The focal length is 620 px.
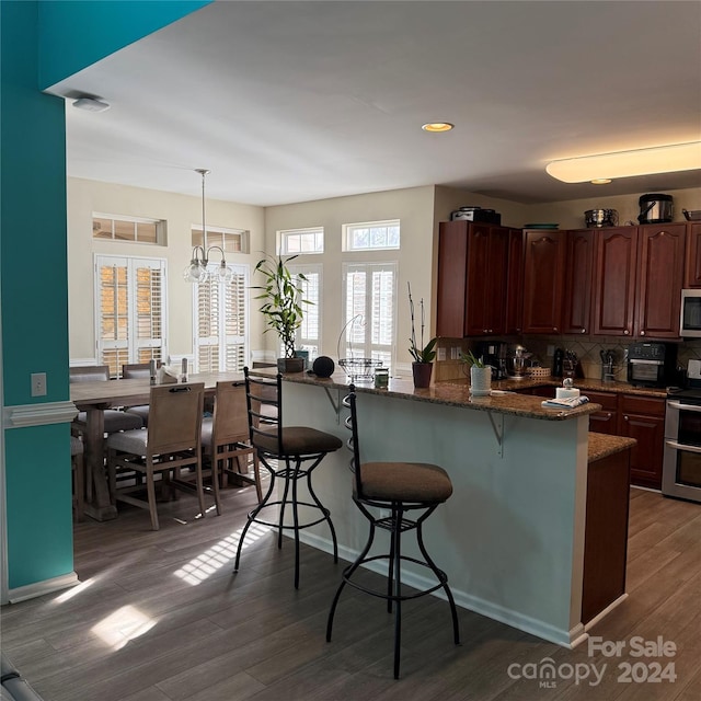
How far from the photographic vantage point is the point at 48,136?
130 inches

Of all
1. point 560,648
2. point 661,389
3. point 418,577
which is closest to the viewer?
point 560,648

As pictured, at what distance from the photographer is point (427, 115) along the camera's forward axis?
11.8ft

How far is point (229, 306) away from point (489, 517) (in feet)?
16.2

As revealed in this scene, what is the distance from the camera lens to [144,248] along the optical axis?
650 centimetres

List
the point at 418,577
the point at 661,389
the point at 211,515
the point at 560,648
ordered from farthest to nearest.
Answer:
the point at 661,389, the point at 211,515, the point at 418,577, the point at 560,648

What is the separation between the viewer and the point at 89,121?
3.93 metres

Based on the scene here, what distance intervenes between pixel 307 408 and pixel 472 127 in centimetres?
205

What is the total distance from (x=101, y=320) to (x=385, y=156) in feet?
11.1

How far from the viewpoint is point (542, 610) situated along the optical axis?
9.75 ft

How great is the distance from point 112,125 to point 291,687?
345cm

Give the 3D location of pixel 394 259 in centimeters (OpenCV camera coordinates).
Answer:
(44, -90, 612)

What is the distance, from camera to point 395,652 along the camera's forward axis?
2.64 m

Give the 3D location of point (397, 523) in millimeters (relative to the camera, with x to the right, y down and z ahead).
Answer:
(209, 773, 2773)

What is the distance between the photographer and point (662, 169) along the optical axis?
4.56 m

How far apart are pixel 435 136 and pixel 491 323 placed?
7.86ft

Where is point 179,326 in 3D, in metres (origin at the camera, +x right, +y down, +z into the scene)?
(-1.90, -0.26, 6.86)

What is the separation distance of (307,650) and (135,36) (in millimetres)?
2826

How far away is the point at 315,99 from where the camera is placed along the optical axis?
3338 millimetres

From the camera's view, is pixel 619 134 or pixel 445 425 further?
pixel 619 134

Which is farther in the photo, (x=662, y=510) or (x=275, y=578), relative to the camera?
(x=662, y=510)

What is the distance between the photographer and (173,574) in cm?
357

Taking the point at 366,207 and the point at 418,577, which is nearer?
the point at 418,577
